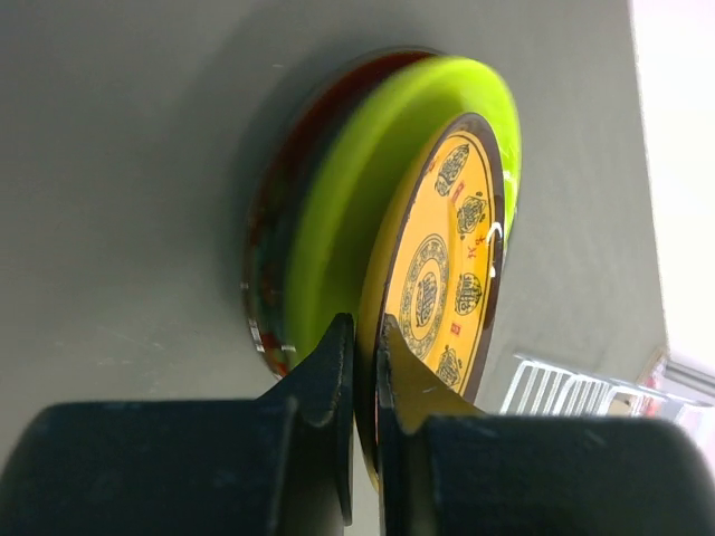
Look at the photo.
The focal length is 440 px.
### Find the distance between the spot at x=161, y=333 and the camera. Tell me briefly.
Looks like 15.1 centimetres.

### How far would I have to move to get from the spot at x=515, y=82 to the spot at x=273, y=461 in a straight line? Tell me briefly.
The distance is about 25.9 centimetres.

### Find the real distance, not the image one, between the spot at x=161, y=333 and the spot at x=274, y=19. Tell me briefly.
Approximately 11.3 centimetres.

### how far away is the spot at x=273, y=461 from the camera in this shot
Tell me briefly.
About 3.9 centimetres.

